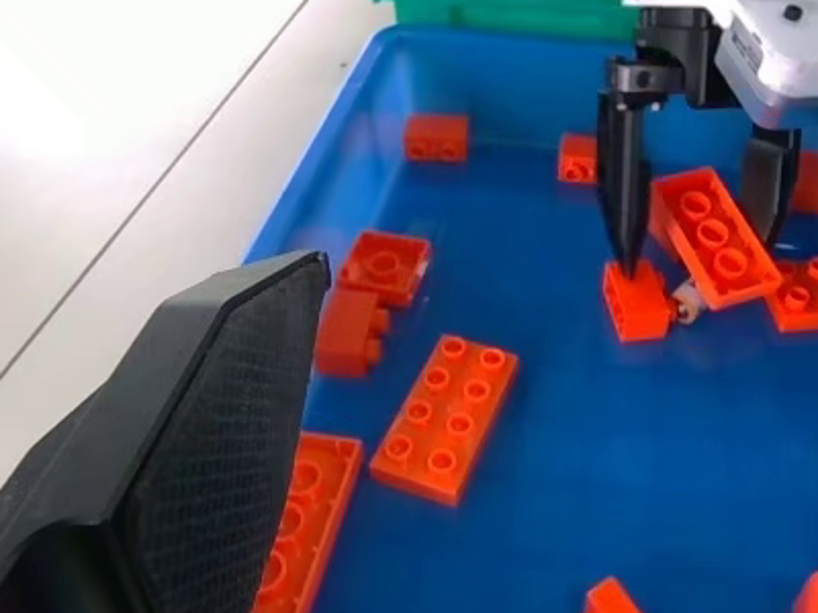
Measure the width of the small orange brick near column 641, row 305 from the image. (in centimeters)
Approximately 2.5 centimeters
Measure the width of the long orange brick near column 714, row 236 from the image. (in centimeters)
Approximately 3.1 centimeters
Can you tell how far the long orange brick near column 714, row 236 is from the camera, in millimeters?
Approximately 315 millimeters
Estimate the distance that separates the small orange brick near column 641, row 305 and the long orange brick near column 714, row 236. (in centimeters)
Approximately 4.2 centimeters
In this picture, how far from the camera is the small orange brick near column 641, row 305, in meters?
Approximately 0.301 meters
